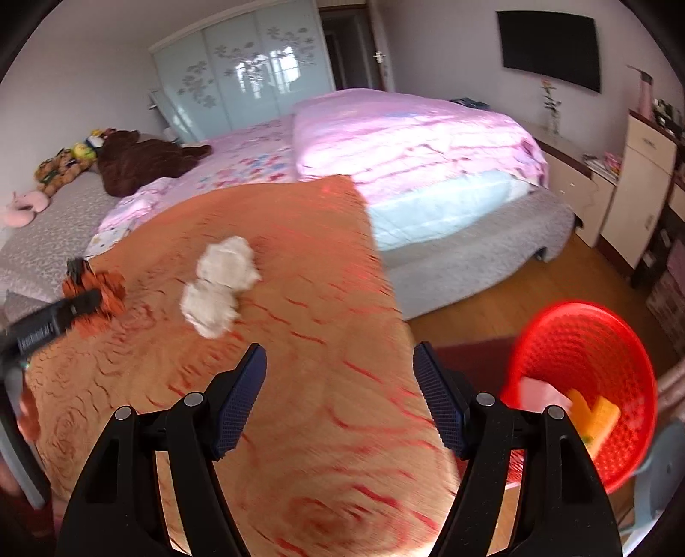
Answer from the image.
Where in the image do you see any wad, and how far from the camera (in m)? Answer: (221,287), 0.20 m
Is the spot at (257,406) out past 0.1 m from the camera? Write 1 for yes and 0 for no. Answer: 1
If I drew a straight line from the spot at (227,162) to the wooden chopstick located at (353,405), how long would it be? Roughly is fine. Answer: I don't see a wooden chopstick.
